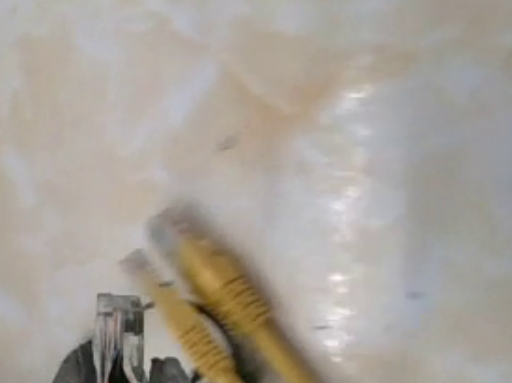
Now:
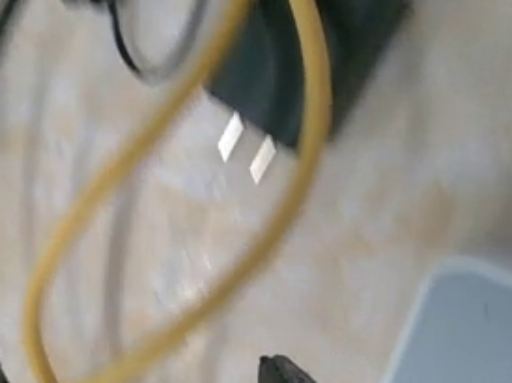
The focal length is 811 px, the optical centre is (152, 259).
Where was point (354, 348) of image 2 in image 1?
out of view
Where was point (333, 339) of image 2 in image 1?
out of view
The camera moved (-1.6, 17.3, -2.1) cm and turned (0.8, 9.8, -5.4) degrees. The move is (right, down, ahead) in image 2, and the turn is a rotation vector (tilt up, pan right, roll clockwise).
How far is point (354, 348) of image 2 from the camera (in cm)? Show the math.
Match in image 1: out of view, so can't triangulate
Depth by eye ≈ 24.9 cm
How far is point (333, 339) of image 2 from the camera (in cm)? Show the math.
Match in image 1: out of view, so can't triangulate
Depth by eye ≈ 25.2 cm
